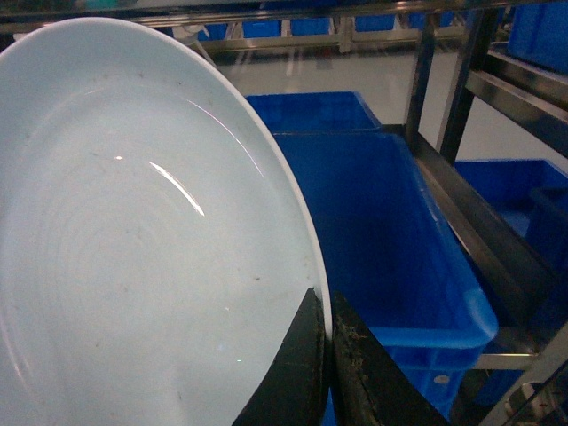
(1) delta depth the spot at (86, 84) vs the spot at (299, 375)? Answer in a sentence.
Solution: The depth gap between the spot at (299, 375) and the farther spot at (86, 84) is 0.053 m.
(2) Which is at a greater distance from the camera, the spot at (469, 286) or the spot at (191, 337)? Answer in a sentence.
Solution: Depth comparison of the spot at (469, 286) and the spot at (191, 337): the farther is the spot at (469, 286).
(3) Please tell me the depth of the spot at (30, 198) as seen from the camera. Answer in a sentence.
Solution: The estimated depth of the spot at (30, 198) from the camera is 0.138 m.
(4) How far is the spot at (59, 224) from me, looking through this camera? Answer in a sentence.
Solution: In this image, the depth of the spot at (59, 224) is roughly 0.137 m.
